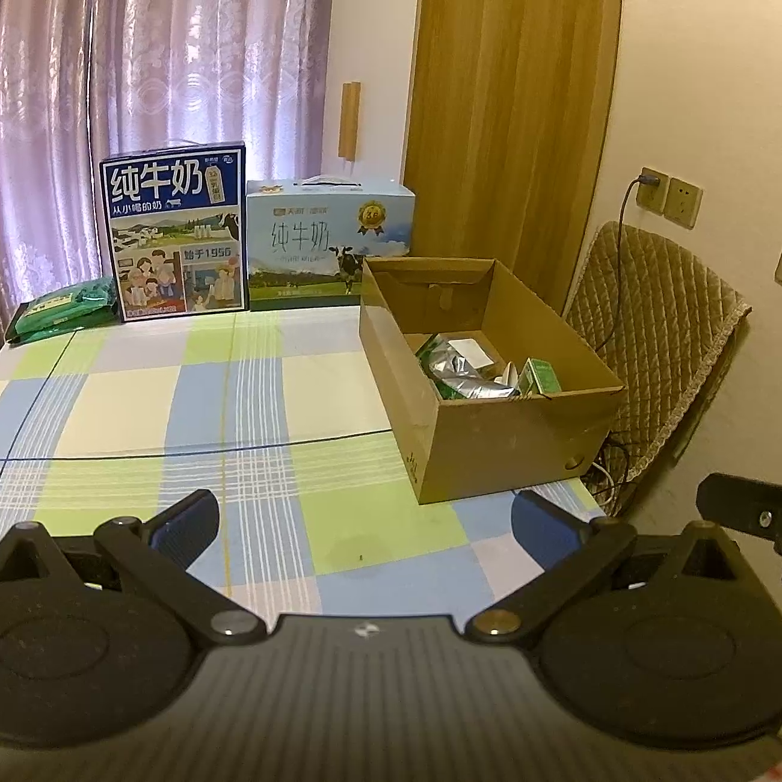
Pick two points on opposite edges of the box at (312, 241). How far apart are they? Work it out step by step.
True size ≈ 26.1 cm
Edge pixels: (247, 244), (409, 238)
Apparent size = √((409 − 247)² + (244 − 238)²) = 162 px
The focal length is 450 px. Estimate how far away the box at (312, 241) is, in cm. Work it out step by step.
Depth = focal length × true size ÷ apparent size = 450 × 26.1 ÷ 162 = 72.5 cm
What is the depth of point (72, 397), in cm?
51.0
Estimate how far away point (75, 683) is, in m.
0.039
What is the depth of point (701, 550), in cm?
7.4
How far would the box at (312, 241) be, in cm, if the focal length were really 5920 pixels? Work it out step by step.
Depth = focal length × true size ÷ apparent size = 5920 × 26.1 ÷ 162 = 953.8 cm
